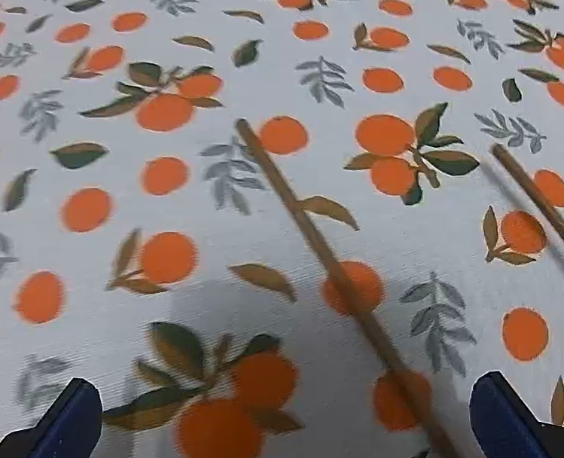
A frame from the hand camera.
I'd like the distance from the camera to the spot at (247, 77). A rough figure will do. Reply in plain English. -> Seen from the camera, the spot at (247, 77) lies at a depth of 0.22 meters.
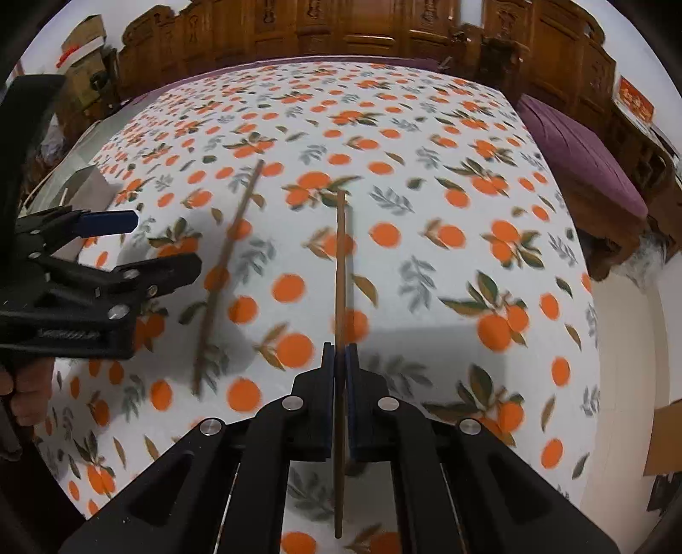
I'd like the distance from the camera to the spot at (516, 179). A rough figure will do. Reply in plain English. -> Seen from the camera, the spot at (516, 179) lies at a depth of 0.21 meters.
